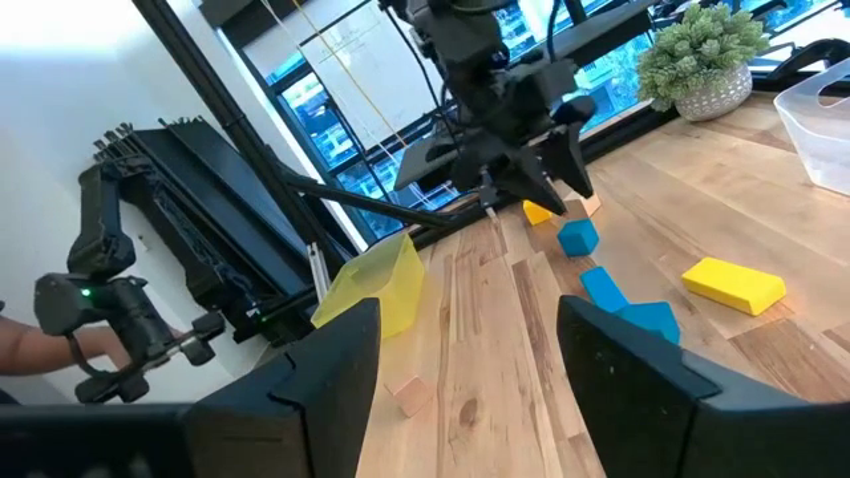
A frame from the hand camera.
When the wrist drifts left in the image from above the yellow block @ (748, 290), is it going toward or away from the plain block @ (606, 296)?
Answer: toward
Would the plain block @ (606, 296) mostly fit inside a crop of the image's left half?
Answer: no
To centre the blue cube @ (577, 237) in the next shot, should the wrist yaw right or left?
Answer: right
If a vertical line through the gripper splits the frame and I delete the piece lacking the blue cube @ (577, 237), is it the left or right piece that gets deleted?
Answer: left
